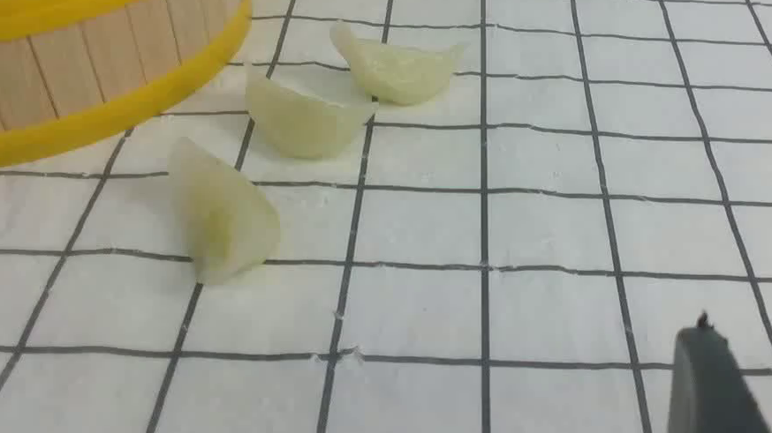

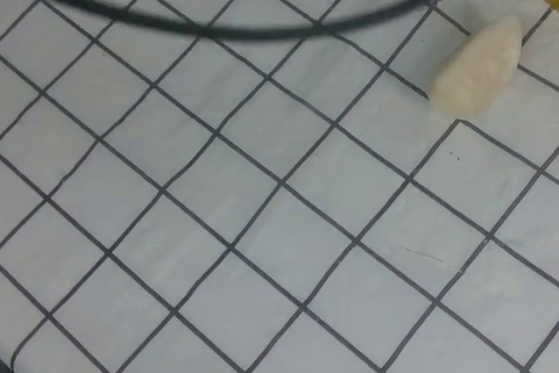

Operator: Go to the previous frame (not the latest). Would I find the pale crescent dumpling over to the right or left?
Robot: left
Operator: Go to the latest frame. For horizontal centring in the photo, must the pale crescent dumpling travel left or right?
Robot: left
